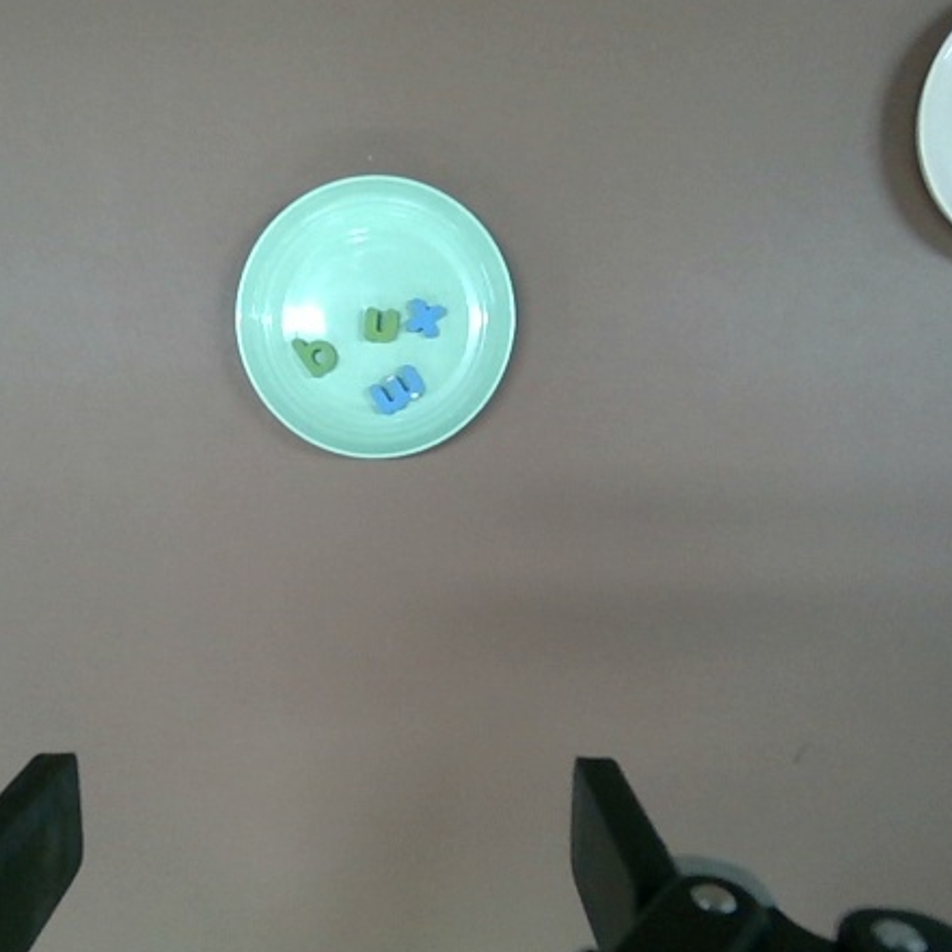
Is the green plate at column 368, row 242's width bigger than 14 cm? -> yep
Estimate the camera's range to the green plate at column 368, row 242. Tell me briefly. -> Measured from the camera, the green plate at column 368, row 242 is 61.1 cm away.
